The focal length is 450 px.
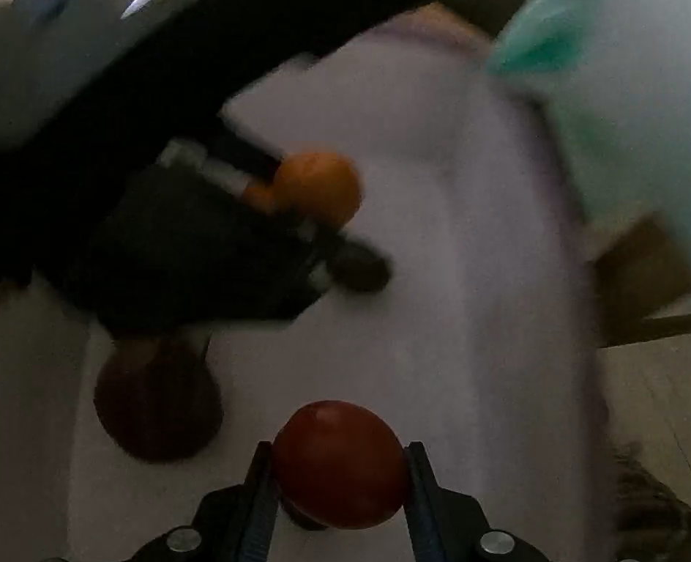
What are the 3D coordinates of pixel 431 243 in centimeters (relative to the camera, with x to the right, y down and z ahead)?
(5.7, -2.6, 29.8)

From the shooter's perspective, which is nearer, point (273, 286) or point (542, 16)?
point (273, 286)

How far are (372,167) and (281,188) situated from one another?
21.0 cm

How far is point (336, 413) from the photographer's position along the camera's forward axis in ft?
0.34

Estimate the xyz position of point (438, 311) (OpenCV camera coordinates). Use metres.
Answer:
(0.057, 0.018, 0.273)

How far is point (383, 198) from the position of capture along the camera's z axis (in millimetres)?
313

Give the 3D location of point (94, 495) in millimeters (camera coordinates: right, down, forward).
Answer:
(-144, 117, 206)

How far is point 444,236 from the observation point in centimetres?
30.1

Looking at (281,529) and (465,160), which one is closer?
(281,529)

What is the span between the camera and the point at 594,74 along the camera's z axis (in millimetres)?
141

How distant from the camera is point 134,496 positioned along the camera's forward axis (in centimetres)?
21.1

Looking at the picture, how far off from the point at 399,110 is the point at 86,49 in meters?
0.27

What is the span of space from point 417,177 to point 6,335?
11.20 inches

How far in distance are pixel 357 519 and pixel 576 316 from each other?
0.420ft

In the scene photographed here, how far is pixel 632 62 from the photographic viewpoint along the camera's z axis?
11.3 centimetres

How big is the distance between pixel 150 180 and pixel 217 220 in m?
0.02

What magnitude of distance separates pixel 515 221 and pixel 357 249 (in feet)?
0.30

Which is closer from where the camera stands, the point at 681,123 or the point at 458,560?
the point at 458,560

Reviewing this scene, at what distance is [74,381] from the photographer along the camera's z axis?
22.7 centimetres

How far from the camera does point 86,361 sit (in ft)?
0.79

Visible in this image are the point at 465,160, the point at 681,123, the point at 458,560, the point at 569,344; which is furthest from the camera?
the point at 465,160

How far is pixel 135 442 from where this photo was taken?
18.8 centimetres

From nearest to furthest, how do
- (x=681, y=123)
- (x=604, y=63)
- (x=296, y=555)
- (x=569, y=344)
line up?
(x=681, y=123) → (x=604, y=63) → (x=569, y=344) → (x=296, y=555)
